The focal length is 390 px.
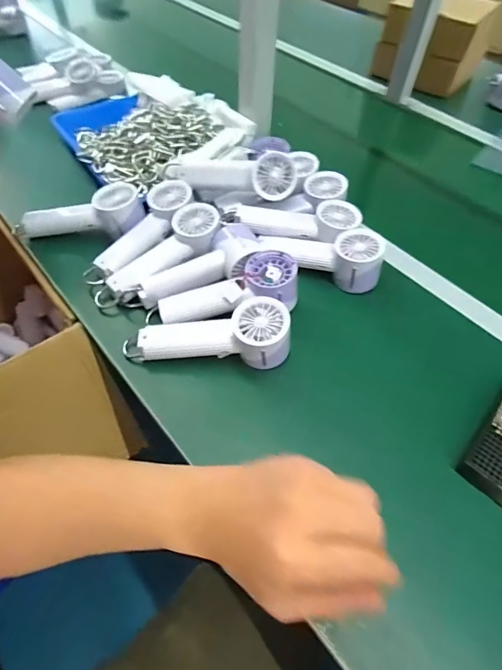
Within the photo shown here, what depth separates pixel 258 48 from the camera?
578mm

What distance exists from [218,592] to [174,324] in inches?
12.30

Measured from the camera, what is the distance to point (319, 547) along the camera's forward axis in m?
0.23

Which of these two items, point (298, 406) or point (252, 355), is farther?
point (298, 406)

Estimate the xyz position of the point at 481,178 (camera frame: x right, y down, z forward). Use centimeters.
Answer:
(58.1, -39.4, 98.6)

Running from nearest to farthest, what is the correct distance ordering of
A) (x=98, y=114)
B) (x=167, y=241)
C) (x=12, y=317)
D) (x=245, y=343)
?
(x=245, y=343), (x=167, y=241), (x=98, y=114), (x=12, y=317)

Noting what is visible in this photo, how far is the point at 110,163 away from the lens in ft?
2.12

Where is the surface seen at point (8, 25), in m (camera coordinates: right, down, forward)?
(-0.658, -0.840, 1.064)

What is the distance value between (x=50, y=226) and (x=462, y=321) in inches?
23.18

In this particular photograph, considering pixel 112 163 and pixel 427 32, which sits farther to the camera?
pixel 427 32

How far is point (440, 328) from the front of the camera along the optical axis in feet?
1.77

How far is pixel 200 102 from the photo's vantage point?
737 mm

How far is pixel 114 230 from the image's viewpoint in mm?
557

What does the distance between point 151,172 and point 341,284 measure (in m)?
0.35

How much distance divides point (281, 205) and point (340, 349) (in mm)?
238

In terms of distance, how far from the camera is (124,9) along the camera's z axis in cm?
212.3

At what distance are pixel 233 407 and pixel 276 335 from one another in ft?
0.66

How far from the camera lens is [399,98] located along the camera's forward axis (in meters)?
0.90

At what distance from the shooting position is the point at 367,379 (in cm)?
57.2

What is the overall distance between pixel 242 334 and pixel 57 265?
376 mm

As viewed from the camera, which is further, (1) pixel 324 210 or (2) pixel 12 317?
(2) pixel 12 317

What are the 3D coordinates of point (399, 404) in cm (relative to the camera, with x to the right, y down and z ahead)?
(21.0, 9.8, 55.4)

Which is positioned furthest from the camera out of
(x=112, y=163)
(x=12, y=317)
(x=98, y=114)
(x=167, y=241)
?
(x=12, y=317)
